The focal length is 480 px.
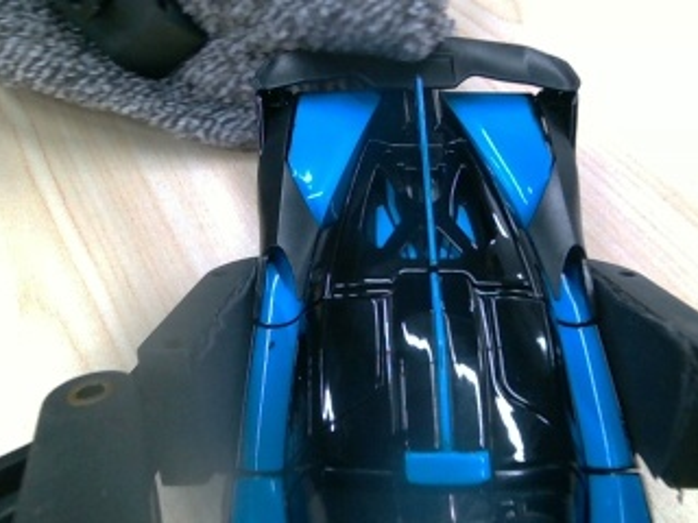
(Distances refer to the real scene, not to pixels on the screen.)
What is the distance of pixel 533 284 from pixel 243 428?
4.8cm

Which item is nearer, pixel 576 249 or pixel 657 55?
pixel 576 249

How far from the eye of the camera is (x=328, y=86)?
0.290ft

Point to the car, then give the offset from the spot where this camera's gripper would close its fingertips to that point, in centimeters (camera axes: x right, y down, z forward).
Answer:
[426,327], offset (-0.4, 0.3, -4.2)

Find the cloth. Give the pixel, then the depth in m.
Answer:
(184, 75), 0.120 m

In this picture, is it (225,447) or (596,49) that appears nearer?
(225,447)

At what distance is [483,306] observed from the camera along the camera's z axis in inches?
2.77

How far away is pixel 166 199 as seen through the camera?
0.129m

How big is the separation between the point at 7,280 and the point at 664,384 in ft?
0.456

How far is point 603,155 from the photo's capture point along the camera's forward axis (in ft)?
0.413

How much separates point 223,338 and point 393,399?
2.6 cm

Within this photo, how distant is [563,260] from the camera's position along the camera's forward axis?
0.074 meters

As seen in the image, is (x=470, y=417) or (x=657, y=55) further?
(x=657, y=55)

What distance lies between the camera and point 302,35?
9.1cm

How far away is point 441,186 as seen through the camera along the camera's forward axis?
7.9 cm

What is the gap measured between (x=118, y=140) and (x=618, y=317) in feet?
0.444

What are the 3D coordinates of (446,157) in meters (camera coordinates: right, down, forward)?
(0.017, -0.018, 0.081)

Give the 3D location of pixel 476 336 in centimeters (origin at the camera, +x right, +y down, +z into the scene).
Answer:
(1.9, 1.1, 6.9)

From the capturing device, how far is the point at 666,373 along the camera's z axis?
0.060 metres
